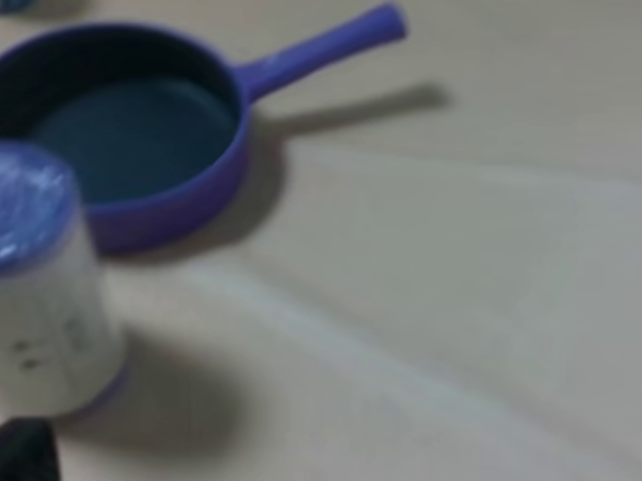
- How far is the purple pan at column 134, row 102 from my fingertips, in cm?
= 43.8
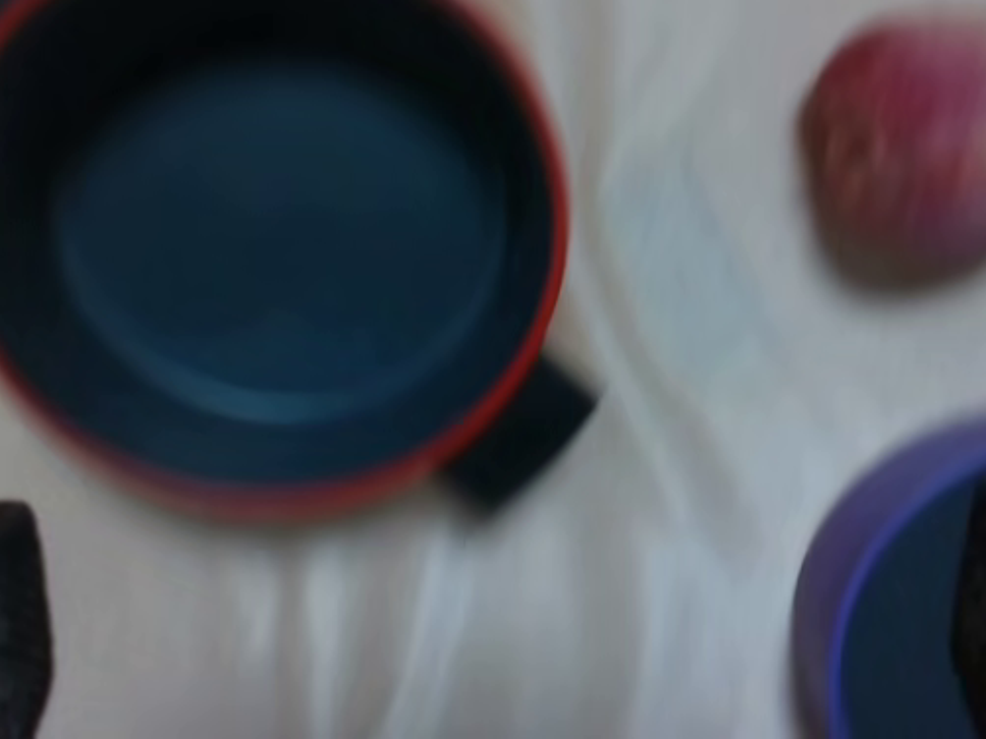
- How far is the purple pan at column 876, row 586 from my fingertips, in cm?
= 27.5
